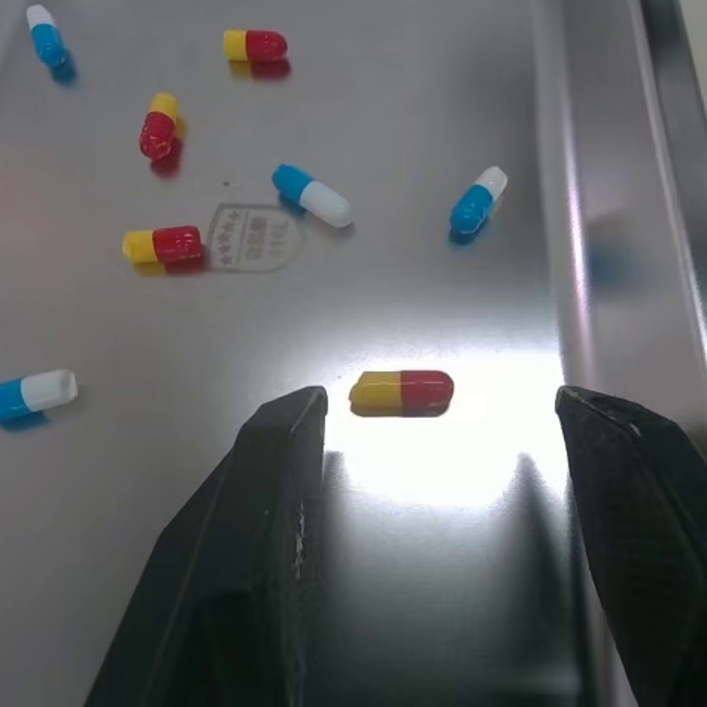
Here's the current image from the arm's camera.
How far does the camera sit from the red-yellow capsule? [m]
0.119 m.
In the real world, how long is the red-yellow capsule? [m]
0.021 m.
